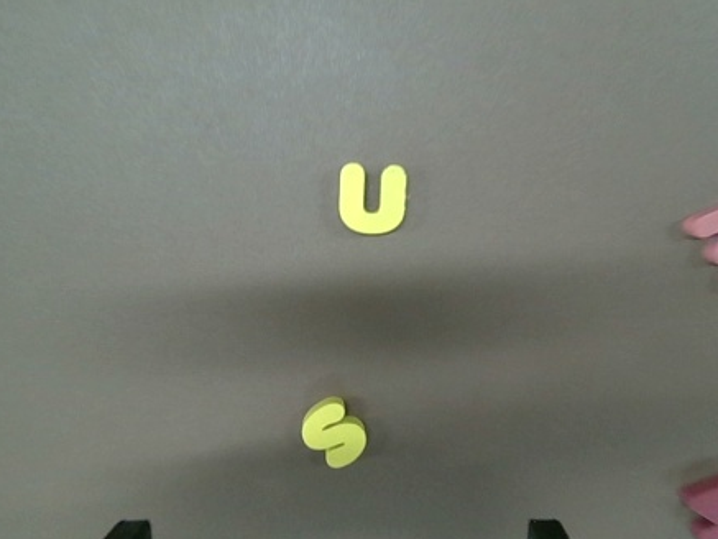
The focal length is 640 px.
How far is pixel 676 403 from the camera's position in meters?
0.25

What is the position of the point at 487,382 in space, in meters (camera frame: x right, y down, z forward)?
(0.049, 0.043, 0.242)

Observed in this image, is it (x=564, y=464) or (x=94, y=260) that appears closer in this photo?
(x=94, y=260)

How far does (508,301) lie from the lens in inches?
9.36

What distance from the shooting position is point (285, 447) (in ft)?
0.79

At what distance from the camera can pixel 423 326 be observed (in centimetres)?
23.7

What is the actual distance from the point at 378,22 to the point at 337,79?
2.4 cm

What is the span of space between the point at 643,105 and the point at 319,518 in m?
0.20

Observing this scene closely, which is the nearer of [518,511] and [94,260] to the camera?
[94,260]

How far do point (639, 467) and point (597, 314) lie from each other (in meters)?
0.07

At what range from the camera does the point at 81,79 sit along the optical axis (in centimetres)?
21.9

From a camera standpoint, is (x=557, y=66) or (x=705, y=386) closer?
(x=557, y=66)

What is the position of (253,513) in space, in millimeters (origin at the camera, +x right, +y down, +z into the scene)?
(-41, 95, 244)

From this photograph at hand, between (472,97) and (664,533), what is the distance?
194 mm

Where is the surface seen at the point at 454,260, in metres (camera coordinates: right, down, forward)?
(0.035, -0.003, 0.234)

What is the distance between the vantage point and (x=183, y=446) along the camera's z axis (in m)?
0.24

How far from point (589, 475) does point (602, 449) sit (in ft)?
0.04

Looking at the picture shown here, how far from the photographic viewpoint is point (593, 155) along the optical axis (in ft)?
0.76

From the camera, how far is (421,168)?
0.751 ft

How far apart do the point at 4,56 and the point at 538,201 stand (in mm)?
190

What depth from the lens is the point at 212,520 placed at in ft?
0.80
